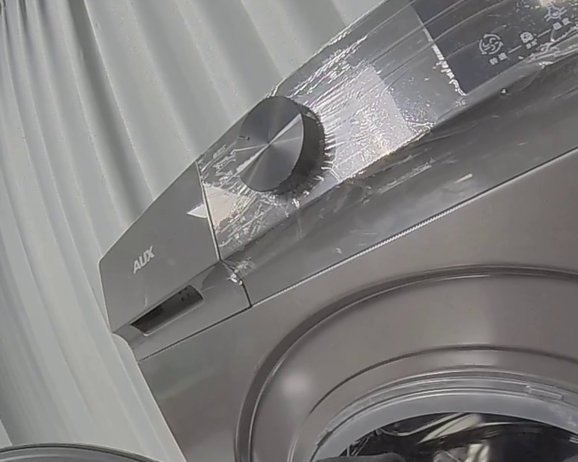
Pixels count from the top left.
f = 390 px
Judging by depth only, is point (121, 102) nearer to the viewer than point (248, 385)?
Nope

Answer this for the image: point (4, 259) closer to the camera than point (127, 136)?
Nope

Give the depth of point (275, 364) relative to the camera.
About 29.4 centimetres

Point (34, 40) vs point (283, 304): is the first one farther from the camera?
Yep

